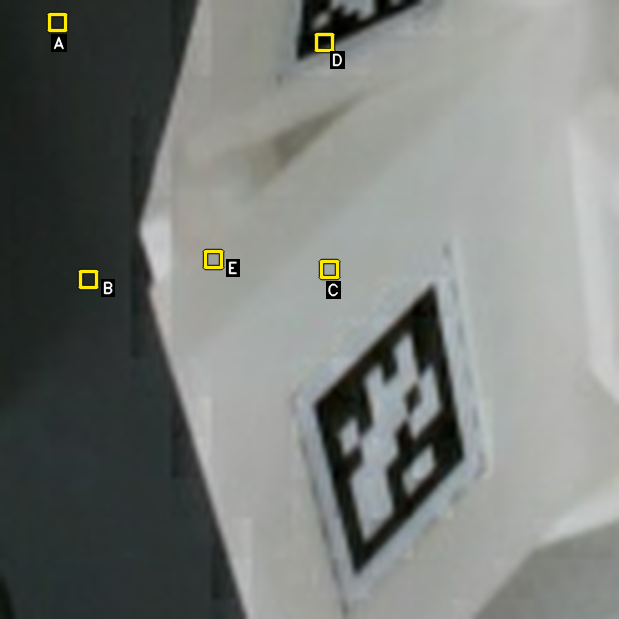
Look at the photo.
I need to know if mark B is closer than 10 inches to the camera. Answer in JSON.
{"estimate": true}
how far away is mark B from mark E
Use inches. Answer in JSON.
{"estimate_in": 3}
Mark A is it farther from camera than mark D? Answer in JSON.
{"estimate": true}
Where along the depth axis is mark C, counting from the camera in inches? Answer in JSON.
{"estimate_in": 4}
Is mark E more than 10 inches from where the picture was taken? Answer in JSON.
{"estimate": false}
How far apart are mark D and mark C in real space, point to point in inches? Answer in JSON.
{"estimate_in": 1}
